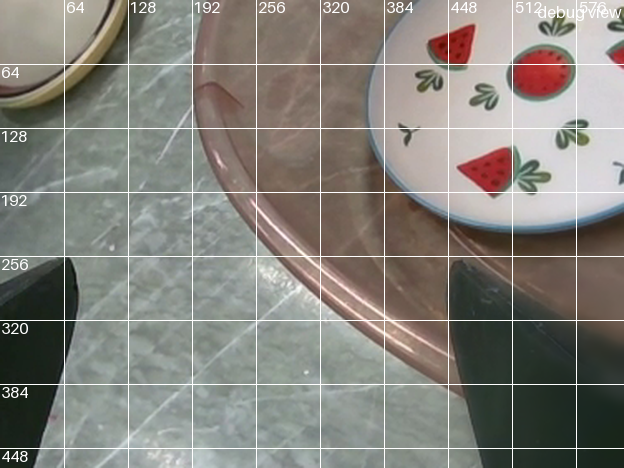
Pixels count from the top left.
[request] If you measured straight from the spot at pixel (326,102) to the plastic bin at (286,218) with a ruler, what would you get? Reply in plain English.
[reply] Somewhere around 23.3 centimeters.
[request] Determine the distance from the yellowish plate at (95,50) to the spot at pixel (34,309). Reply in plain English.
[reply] 51.4 centimeters or so.
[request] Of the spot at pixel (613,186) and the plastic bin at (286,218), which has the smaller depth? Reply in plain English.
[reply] I'd say the plastic bin at (286,218).
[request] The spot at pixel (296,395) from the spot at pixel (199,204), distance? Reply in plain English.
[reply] Around 16.8 centimeters.
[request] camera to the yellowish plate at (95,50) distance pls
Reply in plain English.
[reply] About 58.1 centimeters from the camera.
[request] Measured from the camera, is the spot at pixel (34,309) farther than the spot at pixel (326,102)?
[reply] no
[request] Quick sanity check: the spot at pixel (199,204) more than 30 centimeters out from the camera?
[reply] yes
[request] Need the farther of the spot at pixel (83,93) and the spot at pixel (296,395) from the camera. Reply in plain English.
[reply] Probably the spot at pixel (83,93).
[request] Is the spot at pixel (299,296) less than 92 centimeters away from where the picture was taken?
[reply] yes
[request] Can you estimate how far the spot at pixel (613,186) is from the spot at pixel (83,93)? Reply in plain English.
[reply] My estimate is 46.8 centimeters.
